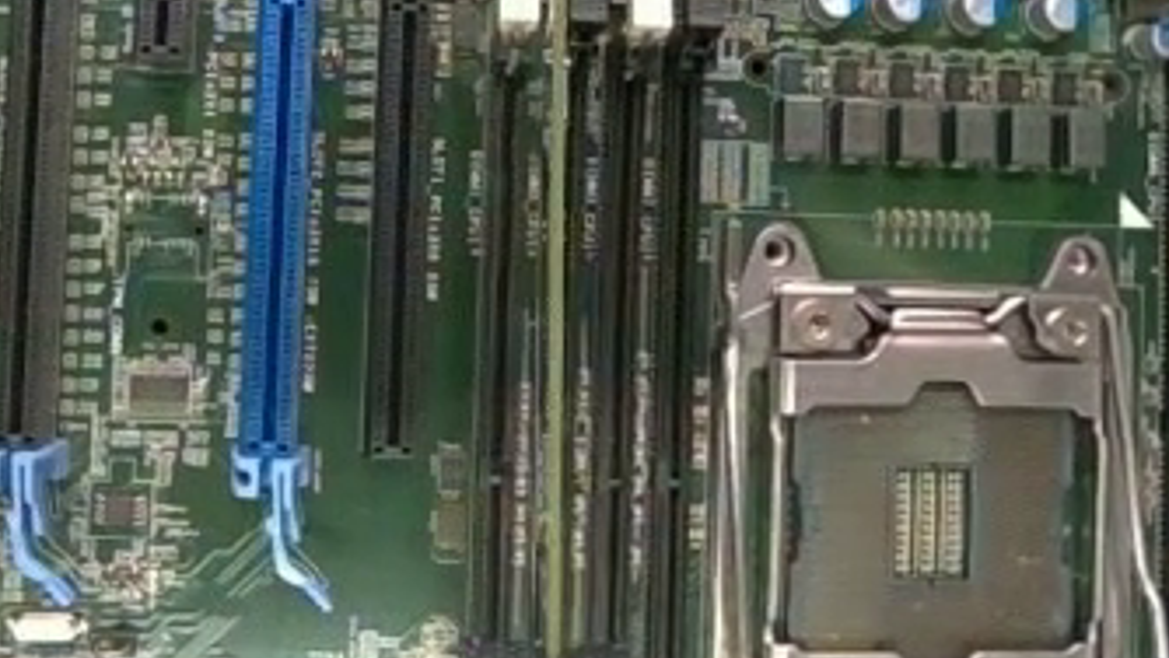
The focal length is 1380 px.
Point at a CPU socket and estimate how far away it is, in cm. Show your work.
Location: (932, 575)
Endpoints: (715, 511), (1142, 531)
Apparent span = √((1142 − 715)² + (531 − 511)²) = 427 px
True span ≈ 7.7 cm
Depth = focal length × true span / apparent span = 1380 × 7.7 / 427 = 24.9 cm
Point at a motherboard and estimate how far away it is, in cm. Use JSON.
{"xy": [264, 225], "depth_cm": 23.0}
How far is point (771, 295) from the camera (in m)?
0.242
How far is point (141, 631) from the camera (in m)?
0.231
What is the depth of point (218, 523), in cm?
23.3
